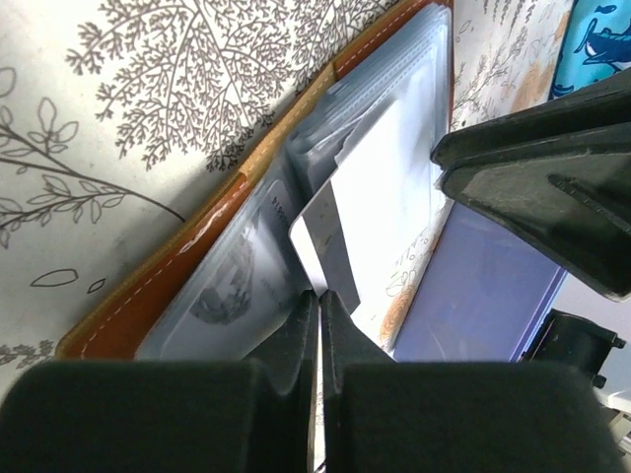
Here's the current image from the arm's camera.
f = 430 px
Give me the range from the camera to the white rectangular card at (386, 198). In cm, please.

Roughly 15 centimeters

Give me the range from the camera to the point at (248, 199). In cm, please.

Roughly 11 centimeters

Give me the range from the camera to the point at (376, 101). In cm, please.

Roughly 12 centimeters

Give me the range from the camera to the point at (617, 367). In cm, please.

Roughly 42 centimeters

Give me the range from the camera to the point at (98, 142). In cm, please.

Roughly 8 centimeters

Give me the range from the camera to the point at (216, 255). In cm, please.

Roughly 10 centimeters

